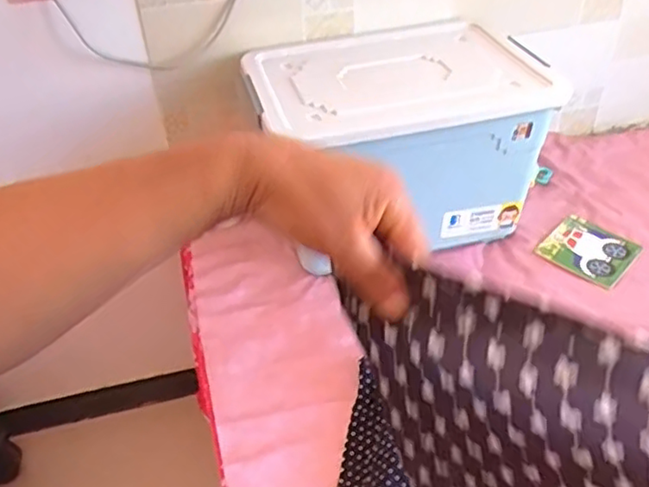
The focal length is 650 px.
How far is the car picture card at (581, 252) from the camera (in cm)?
119.4
